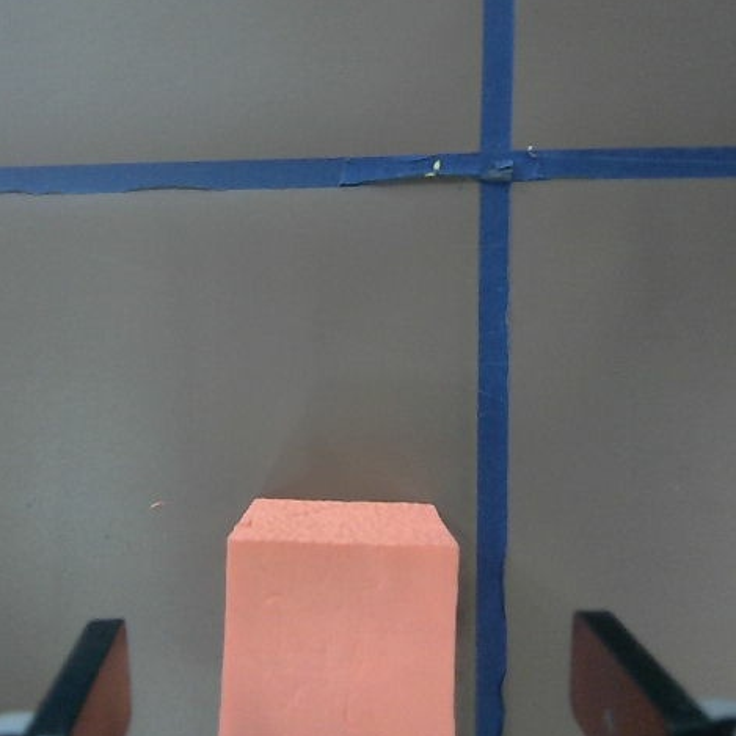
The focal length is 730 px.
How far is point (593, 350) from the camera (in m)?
0.236
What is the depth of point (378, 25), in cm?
23.9
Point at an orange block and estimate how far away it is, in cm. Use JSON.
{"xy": [341, 598], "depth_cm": 18.3}
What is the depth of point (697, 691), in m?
0.236
